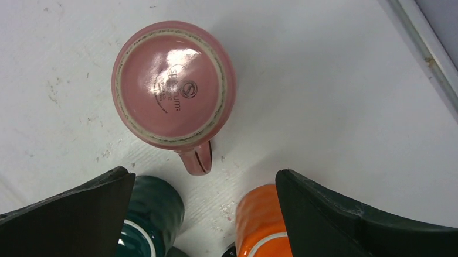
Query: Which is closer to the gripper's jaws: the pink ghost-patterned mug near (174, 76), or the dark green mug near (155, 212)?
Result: The pink ghost-patterned mug
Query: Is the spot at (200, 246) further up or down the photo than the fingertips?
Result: Down
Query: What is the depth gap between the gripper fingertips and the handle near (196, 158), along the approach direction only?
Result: 2.0 in
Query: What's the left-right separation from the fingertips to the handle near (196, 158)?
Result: Left: 0.3 in
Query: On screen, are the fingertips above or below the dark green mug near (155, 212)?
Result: Above
